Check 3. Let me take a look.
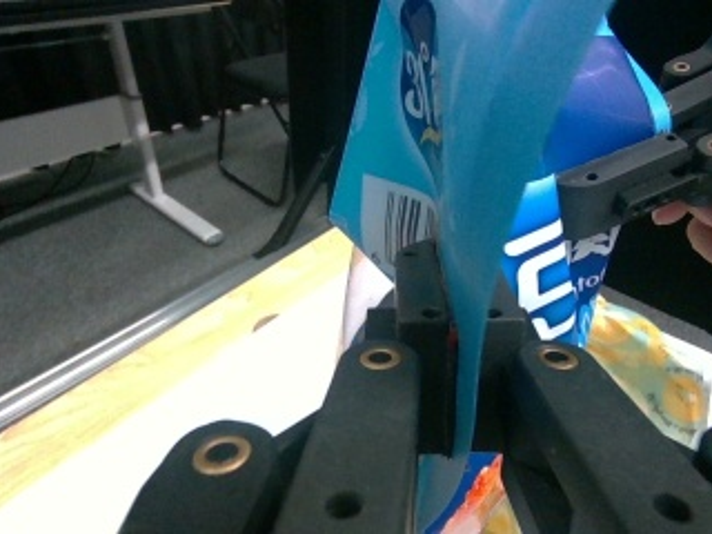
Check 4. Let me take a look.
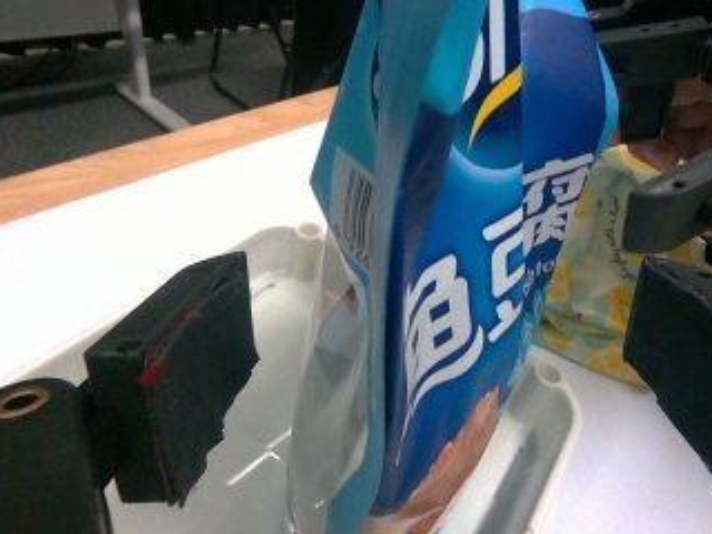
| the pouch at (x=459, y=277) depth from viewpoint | 11.5 centimetres |
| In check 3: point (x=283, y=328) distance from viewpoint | 50.9 centimetres |
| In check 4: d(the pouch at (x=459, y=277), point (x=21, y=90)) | 204.8 centimetres |
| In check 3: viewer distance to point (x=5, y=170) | 149.7 centimetres |
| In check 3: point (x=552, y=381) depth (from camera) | 6.7 centimetres |
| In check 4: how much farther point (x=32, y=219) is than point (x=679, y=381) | 25.1 centimetres |
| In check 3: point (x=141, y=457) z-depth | 39.3 centimetres |
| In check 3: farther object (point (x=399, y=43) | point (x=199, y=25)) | point (x=199, y=25) |
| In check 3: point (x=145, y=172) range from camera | 176.1 centimetres |
